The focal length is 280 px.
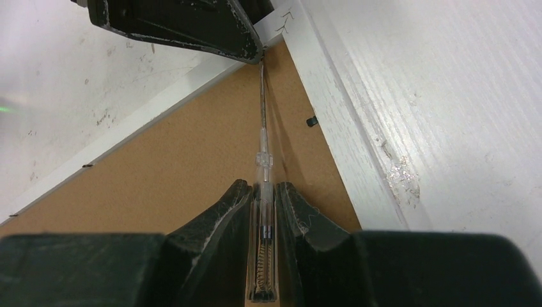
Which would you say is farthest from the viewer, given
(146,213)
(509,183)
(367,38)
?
(146,213)

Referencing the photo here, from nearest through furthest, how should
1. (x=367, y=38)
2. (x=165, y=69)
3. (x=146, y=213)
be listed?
1. (x=367, y=38)
2. (x=146, y=213)
3. (x=165, y=69)

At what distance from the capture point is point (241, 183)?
0.447 feet

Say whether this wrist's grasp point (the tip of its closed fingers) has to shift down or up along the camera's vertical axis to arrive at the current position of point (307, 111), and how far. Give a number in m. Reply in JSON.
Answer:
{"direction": "up", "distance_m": 0.042}

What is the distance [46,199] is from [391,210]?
1.072 feet

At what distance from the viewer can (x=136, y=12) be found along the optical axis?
13.7 cm

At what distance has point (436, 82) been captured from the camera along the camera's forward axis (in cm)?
14.5

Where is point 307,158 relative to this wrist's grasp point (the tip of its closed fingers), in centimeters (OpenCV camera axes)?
(2.4, -1.5, 0.4)

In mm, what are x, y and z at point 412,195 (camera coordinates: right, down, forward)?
(75, 22, 143)

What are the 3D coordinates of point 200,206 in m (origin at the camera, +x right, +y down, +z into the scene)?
(-0.046, 0.035, 0.185)

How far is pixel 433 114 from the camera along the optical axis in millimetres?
143

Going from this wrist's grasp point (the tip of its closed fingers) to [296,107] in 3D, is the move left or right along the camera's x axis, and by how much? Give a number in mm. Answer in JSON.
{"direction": "right", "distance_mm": 19}

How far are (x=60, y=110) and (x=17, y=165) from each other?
0.371 ft

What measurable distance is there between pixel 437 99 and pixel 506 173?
0.153 ft

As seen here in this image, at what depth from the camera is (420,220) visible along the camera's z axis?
0.458 feet

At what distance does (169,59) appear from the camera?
9.82 inches

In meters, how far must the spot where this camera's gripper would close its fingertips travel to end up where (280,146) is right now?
0.027

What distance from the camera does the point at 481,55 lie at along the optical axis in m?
0.137

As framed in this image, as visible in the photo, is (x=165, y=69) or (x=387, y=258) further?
(x=165, y=69)

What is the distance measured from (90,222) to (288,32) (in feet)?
0.745

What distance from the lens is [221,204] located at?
0.106m

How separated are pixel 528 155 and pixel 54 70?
1.542 ft

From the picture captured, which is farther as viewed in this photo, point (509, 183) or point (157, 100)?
point (157, 100)

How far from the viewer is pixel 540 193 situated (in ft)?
0.393

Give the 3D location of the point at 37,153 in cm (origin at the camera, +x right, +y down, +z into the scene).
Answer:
(-29.1, 0.1, 34.4)

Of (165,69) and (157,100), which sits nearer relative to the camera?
(157,100)

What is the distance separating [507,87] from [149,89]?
0.259 metres
